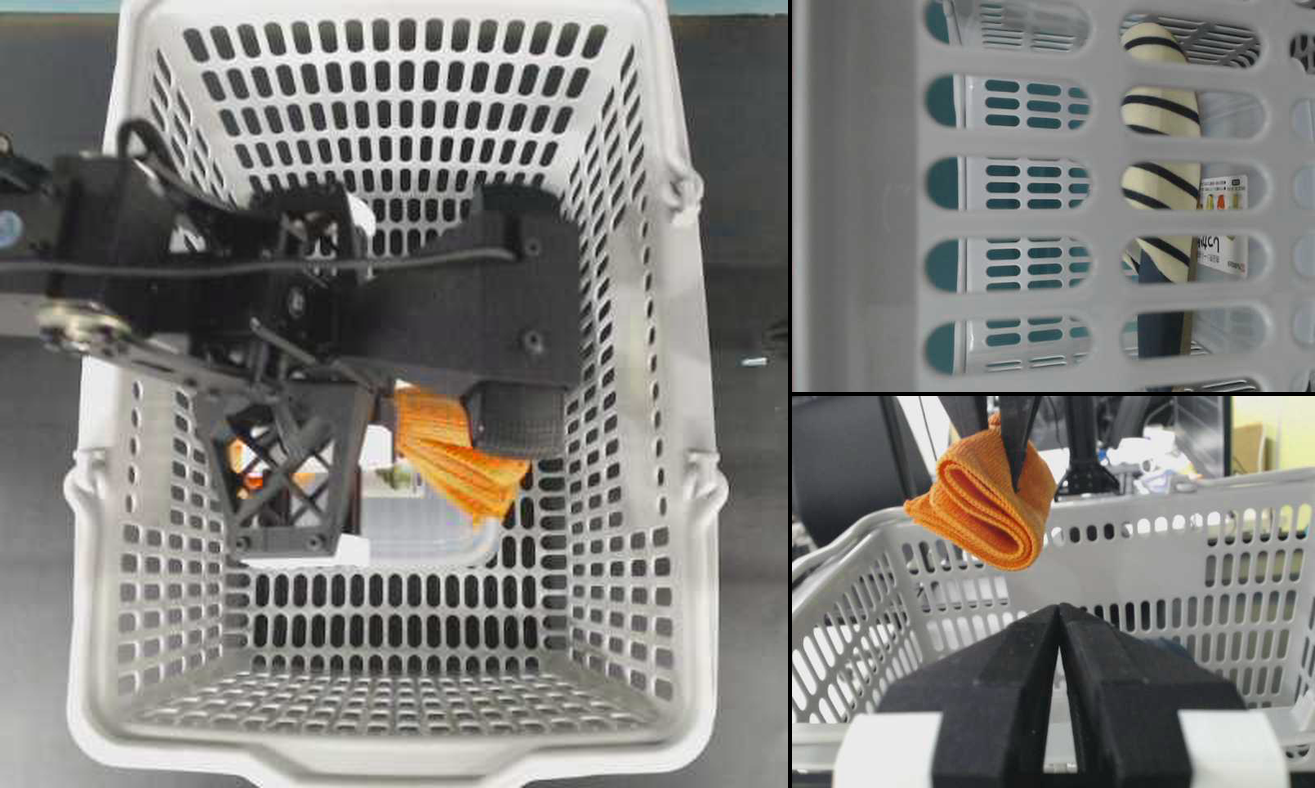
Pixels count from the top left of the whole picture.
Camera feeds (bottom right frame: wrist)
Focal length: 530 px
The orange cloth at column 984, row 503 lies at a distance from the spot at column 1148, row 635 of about thirty-one centimetres.
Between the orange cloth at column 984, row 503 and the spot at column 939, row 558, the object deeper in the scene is the spot at column 939, row 558.
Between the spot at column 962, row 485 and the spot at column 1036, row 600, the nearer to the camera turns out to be the spot at column 962, row 485.
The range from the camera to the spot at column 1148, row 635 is forty-eight centimetres.
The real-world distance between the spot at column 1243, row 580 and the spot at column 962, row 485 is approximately thirty-two centimetres.
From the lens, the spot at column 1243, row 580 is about forty-five centimetres away.
